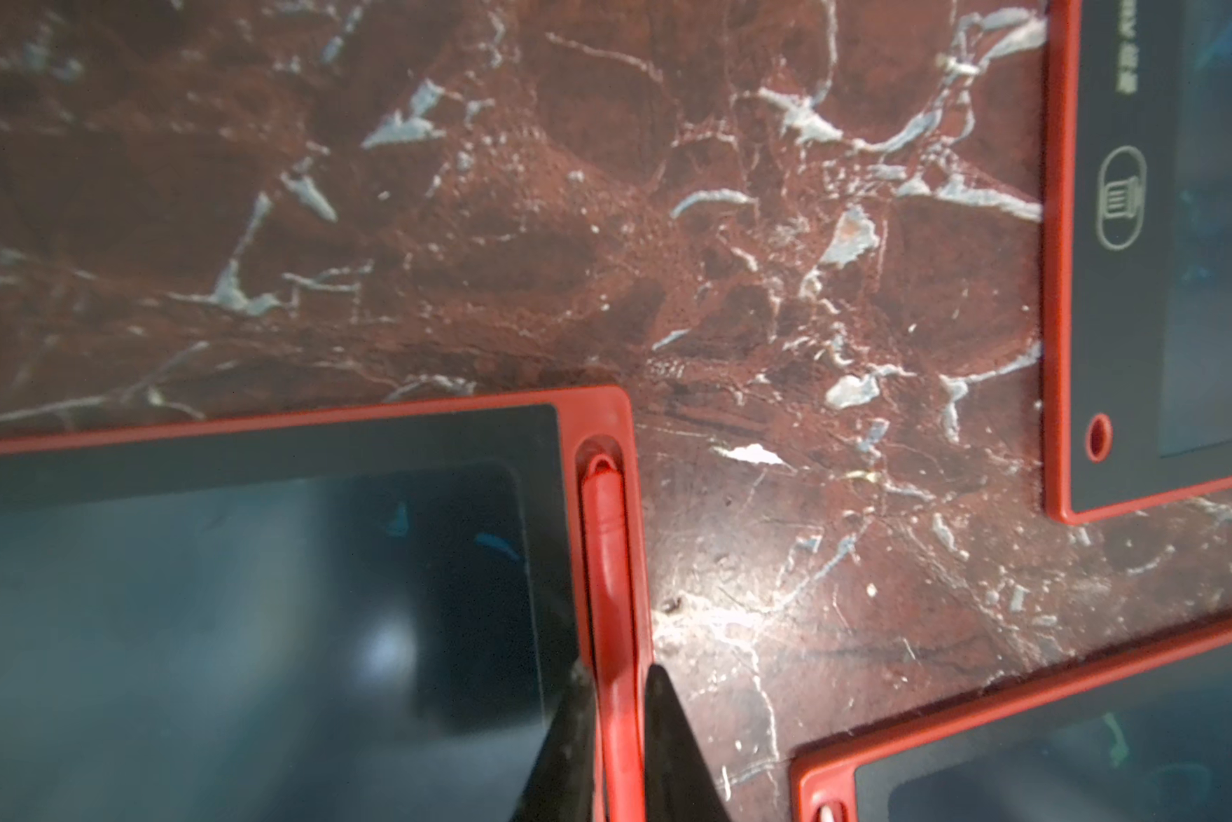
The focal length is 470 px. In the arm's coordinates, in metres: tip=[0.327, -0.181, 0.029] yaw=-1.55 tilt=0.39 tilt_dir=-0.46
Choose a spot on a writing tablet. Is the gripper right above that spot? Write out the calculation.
Writing tablet: at (164, 619)
Where the gripper would land: (610, 660)
Offset right in the image ≈ -0.085 m
Offset up in the image ≈ 0.016 m
Image right, in the arm's axes = (cos(yaw), sin(yaw)) = (cos(-1.55), sin(-1.55)) = (0.021, -1.000)
Image up, in the arm's axes = (-sin(yaw), cos(yaw)) = (1.000, 0.021)
Move = offset right · image right + offset up · image up = -0.085 · (0.021, -1.000) + 0.016 · (1.000, 0.021) = (0.014, 0.085) m
New position = tip + move = (0.327, -0.181) + (0.014, 0.085) = (0.341, -0.096) m
Length of the move = √(0.014² + 0.085²) = 0.086 m
Lined up (within 0.02 m)? 0.086 ≥ 0.02, so no
